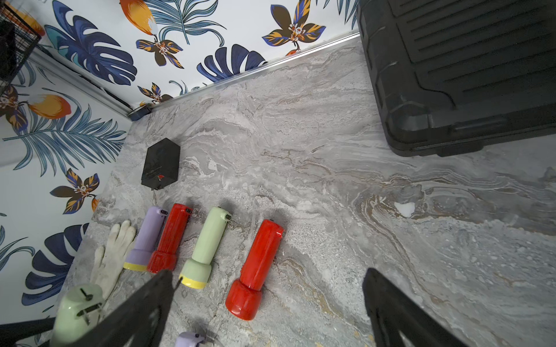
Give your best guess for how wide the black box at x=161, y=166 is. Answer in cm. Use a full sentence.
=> A grasp on the black box at x=161, y=166 requires a jaw opening of about 8.1 centimeters.
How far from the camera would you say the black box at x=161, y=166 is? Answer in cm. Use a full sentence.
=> The black box at x=161, y=166 lies at roughly 44.7 centimeters from the camera.
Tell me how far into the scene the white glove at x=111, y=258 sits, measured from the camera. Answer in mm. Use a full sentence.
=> Looking through the camera, the white glove at x=111, y=258 is about 474 millimeters away.
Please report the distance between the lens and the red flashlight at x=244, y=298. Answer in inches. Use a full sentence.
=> The range from the camera to the red flashlight at x=244, y=298 is 10.1 inches.
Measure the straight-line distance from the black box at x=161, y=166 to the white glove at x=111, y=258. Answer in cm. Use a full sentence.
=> A straight line from the black box at x=161, y=166 to the white glove at x=111, y=258 would be 25.1 centimeters long.
